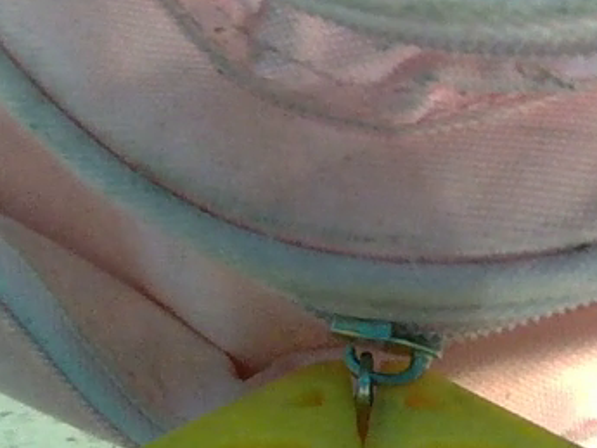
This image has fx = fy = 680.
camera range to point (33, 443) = 7.5 inches
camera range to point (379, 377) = 3.4 inches
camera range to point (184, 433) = 2.9 inches
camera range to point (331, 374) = 3.5 inches
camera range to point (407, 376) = 3.4 inches
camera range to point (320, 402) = 3.2 inches
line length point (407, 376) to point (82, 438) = 5.1 inches
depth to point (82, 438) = 7.4 inches
